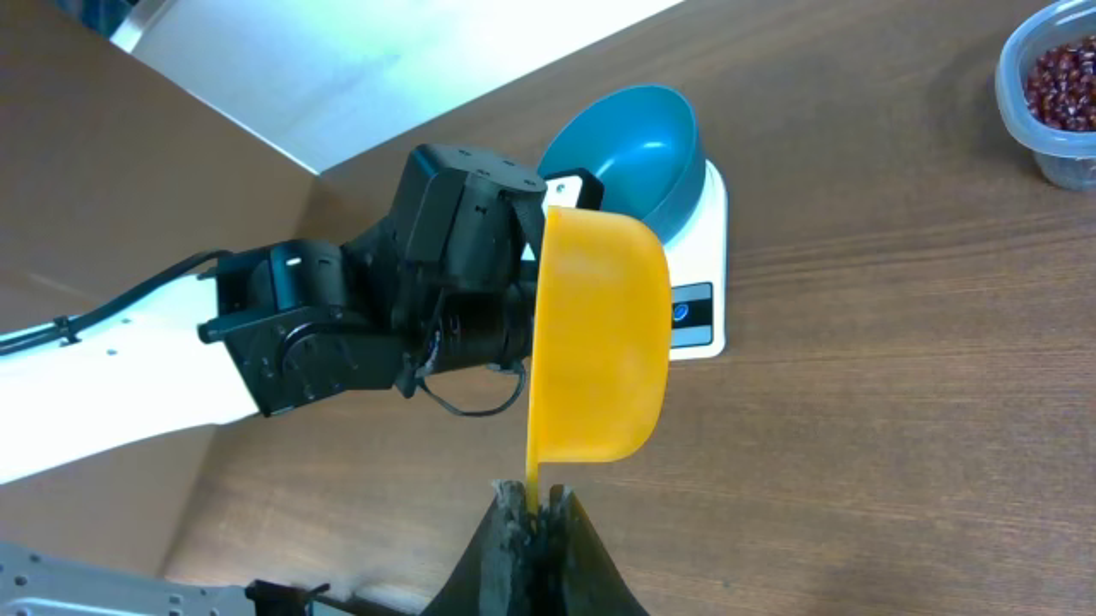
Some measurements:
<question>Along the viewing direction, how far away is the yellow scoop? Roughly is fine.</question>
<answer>Measured from the camera, the yellow scoop is 4 inches away.</answer>
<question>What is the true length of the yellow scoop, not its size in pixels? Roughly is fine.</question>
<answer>In real life, the yellow scoop is about 2 inches long.</answer>
